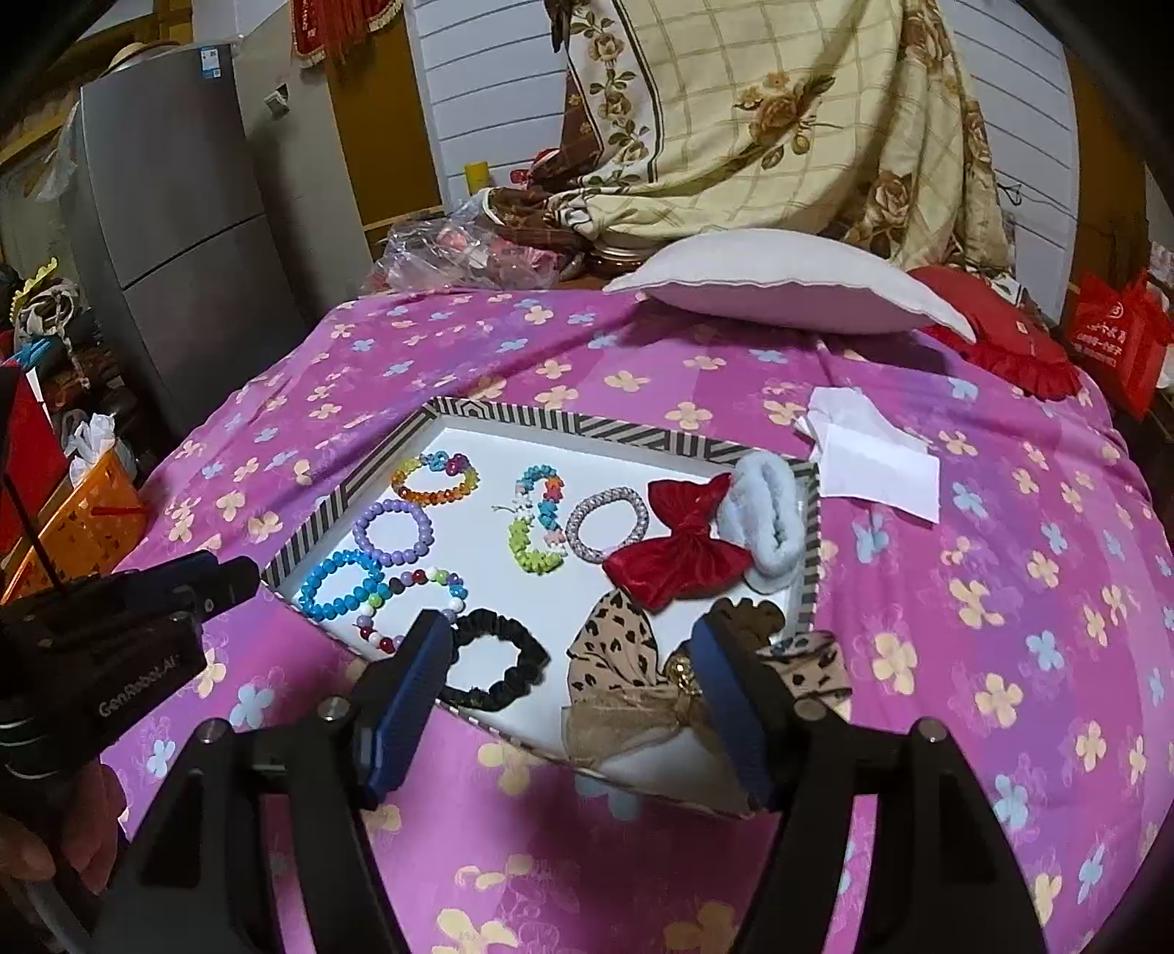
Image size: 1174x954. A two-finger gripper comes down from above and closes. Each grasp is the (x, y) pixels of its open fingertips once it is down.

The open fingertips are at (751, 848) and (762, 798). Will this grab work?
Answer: No

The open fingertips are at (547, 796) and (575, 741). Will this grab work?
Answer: Yes

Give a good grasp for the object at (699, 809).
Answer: [[577, 804], [598, 756]]

